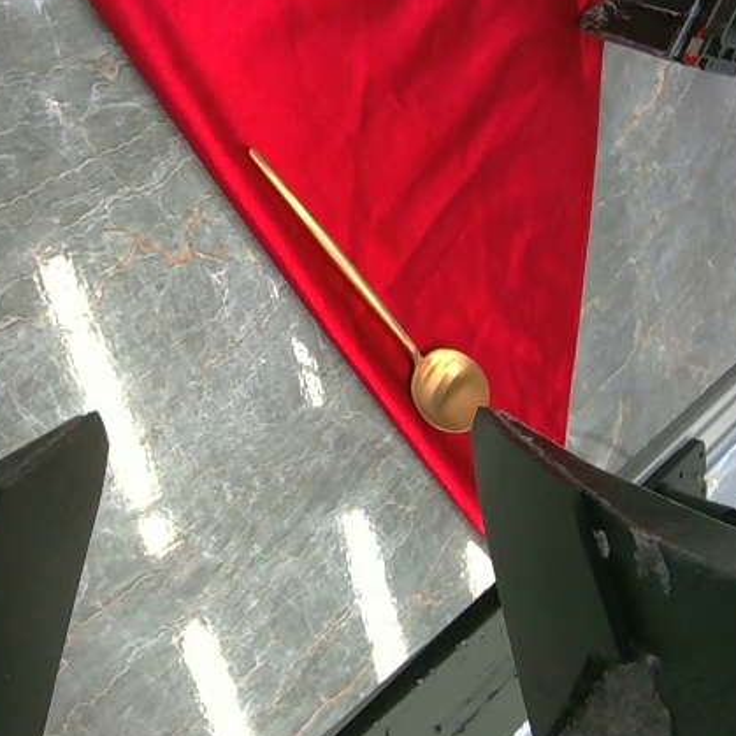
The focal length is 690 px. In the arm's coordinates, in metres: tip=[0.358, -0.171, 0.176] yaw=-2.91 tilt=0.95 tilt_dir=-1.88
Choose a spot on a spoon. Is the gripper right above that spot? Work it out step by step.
Spoon: at (450, 389)
Spot straight below the gripper: (58, 350)
Offset right in the image ≈ 0.224 m
Offset up in the image ≈ -0.039 m
Image right, in the arm's axes = (cos(yaw), sin(yaw)) = (cos(-2.91), sin(-2.91)) = (-0.973, -0.230)
Image up, in the arm's axes = (-sin(yaw), cos(yaw)) = (0.230, -0.973)
Move = offset right × image right + offset up × image up = 0.224 × (-0.973, -0.230) + (-0.039) × (0.230, -0.973) = (-0.227, -0.014) m
New position = tip + move = (0.358, -0.171) + (-0.227, -0.014) = (0.131, -0.185) m
Distance to move = √((-0.227)² + (-0.014)²) = 0.227 m
Lined up (within 0.02 m)? 0.227 ≥ 0.02, so no
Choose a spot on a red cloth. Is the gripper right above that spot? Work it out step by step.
Red cloth: at (411, 72)
Spot straight below the gripper: (58, 350)
Offset right in the image ≈ 0.197 m
Offset up in the image ≈ 0.139 m
Image right, in the arm's axes = (cos(yaw), sin(yaw)) = (cos(-2.91), sin(-2.91)) = (-0.973, -0.230)
Image up, in the arm's axes = (-sin(yaw), cos(yaw)) = (0.230, -0.973)
Move = offset right × image right + offset up × image up = 0.197 × (-0.973, -0.230) + 0.139 × (0.230, -0.973) = (-0.160, -0.181) m
New position = tip + move = (0.358, -0.171) + (-0.160, -0.181) = (0.198, -0.352) m
Distance to move = √((-0.160)² + (-0.181)²) = 0.242 m
Lined up (within 0.02 m)? 0.242 ≥ 0.02, so no
